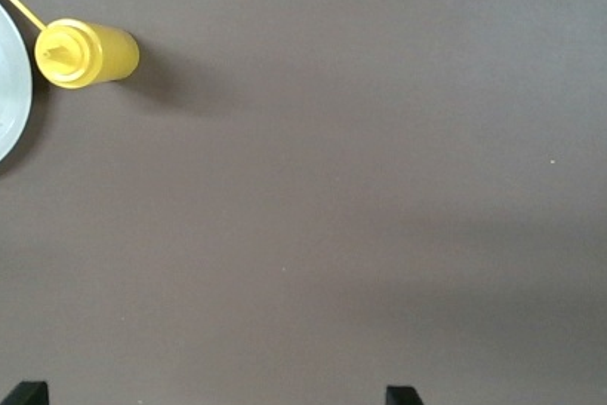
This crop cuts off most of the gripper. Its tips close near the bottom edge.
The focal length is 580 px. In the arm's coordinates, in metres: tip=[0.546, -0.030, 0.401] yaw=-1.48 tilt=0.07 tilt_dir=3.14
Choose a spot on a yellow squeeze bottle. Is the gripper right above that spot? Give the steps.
Yellow squeeze bottle: pixel (85, 55)
Where the gripper would land: (247, 175)
Offset right in the image ~ -0.107 m
Offset up in the image ~ 0.109 m
Image right, in the arm's axes = (cos(yaw), sin(yaw)) = (cos(-1.48), sin(-1.48)) = (0.091, -0.996)
Image up, in the arm's axes = (-sin(yaw), cos(yaw)) = (0.996, 0.091)
Move = offset right * image right + offset up * image up = -0.107 * (0.091, -0.996) + 0.109 * (0.996, 0.091) = (0.099, 0.116) m
Target = tip + move = (0.546, -0.030) + (0.099, 0.116) = (0.645, 0.086) m
Distance to move = sqrt(0.099**2 + 0.116**2) = 0.153 m
Lined up (within 0.02 m)? 0.153 >= 0.02, so no
